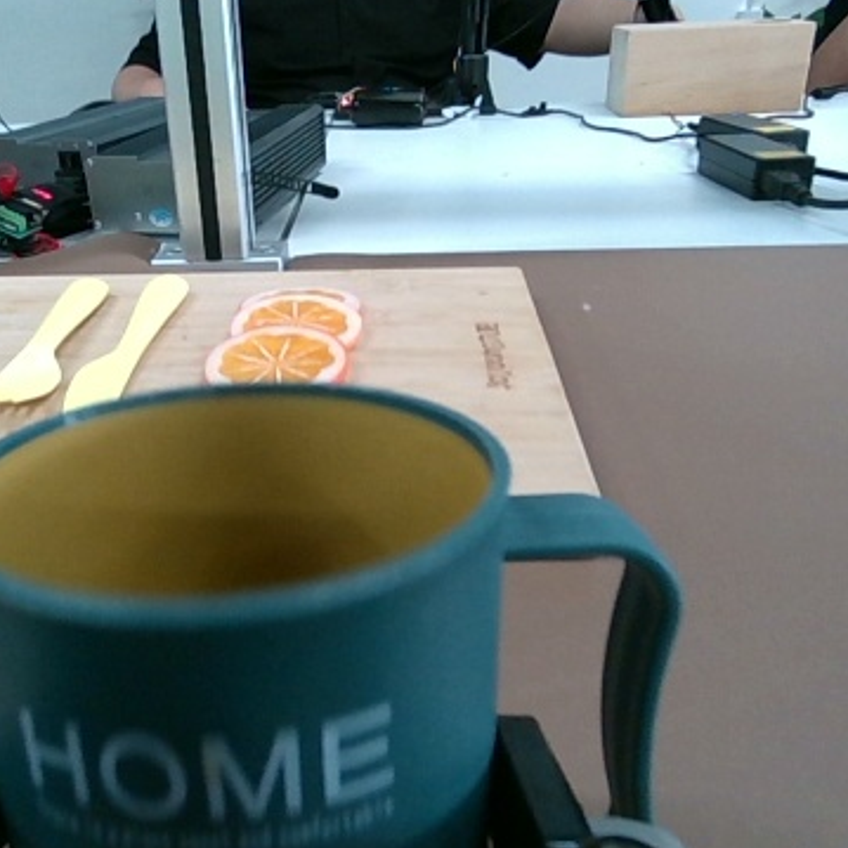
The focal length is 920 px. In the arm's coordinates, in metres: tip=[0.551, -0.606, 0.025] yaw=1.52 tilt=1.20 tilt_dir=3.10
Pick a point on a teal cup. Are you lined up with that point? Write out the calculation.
Teal cup: at (213, 646)
Spot straight below the gripper: (250, 776)
Offset right in the picture ≈ 0.004 m
Offset up in the picture ≈ -0.047 m (measured in the arm's xy plane; from this camera angle, the point appears above the landing spot)
Picture right, in the arm's axes = (cos(yaw), sin(yaw)) = (cos(1.52), sin(1.52)) = (0.051, 0.999)
Picture up, in the arm's axes = (-sin(yaw), cos(yaw)) = (-0.999, 0.051)
Move = offset right · picture right + offset up · picture up = 0.004 · (0.051, 0.999) + (-0.047) · (-0.999, 0.051) = (0.047, 0.002) m
Goal = tip + move = (0.551, -0.606) + (0.047, 0.002) = (0.598, -0.604) m
Distance to move = √(0.047² + 0.002²) = 0.047 m
Lined up (within 0.02 m)? 0.047 ≥ 0.02, so no
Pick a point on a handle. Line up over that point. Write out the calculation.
Handle: at (544, 525)
Spot straight below the gripper: (250, 776)
Offset right in the picture ≈ 0.047 m
Offset up in the picture ≈ -0.012 m (measured in the arm's xy plane; from this camera angle, the point appears above the landing spot)
Picture right, in the arm's axes = (cos(yaw), sin(yaw)) = (cos(1.52), sin(1.52)) = (0.051, 0.999)
Picture up, in the arm's axes = (-sin(yaw), cos(yaw)) = (-0.999, 0.051)
Move = offset right · picture right + offset up · picture up = 0.047 · (0.051, 0.999) + (-0.012) · (-0.999, 0.051) = (0.014, 0.046) m
Goal = tip + move = (0.551, -0.606) + (0.014, 0.046) = (0.565, -0.560) m
Distance to move = √(0.014² + 0.046²) = 0.048 m
Lined up to begin with (within 0.02 m)? 0.048 ≥ 0.02, so no
